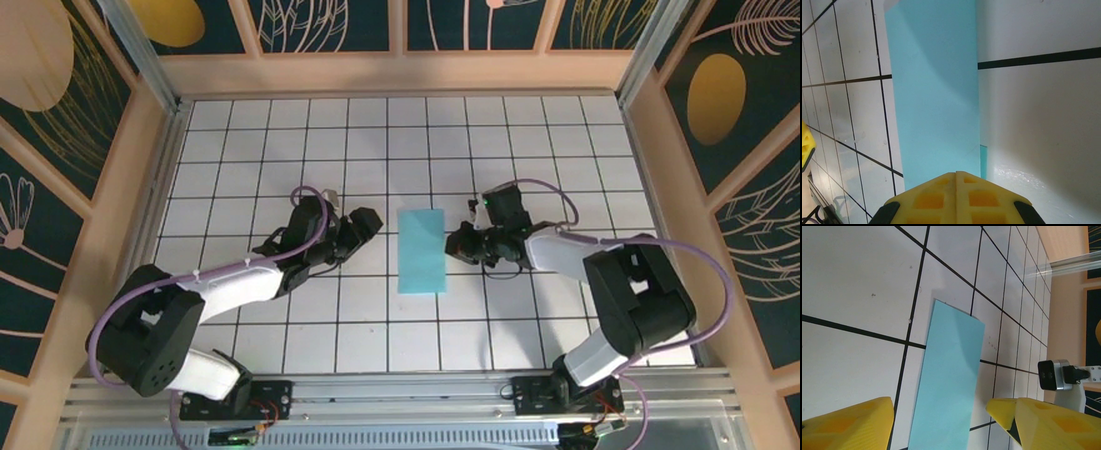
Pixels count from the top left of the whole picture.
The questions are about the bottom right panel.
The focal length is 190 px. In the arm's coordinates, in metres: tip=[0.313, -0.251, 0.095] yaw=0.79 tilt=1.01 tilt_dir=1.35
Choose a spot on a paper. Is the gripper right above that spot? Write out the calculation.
Paper: at (949, 380)
Where the gripper would land: (867, 382)
Offset right in the picture ≈ 0.102 m
Offset up in the picture ≈ -0.015 m
Picture right, in the arm's axes = (cos(yaw), sin(yaw)) = (cos(0.79), sin(0.79)) = (0.704, 0.710)
Picture up, in the arm's axes = (-sin(yaw), cos(yaw)) = (-0.710, 0.704)
Move = offset right * picture right + offset up * picture up = 0.102 * (0.704, 0.710) + (-0.015) * (-0.710, 0.704) = (0.082, 0.062) m
Target = tip + move = (0.313, -0.251) + (0.082, 0.062) = (0.395, -0.189) m
Distance to move = sqrt(0.082^2 + 0.062^2) = 0.103 m
Lined up (within 0.02 m)? 0.103 >= 0.02, so no
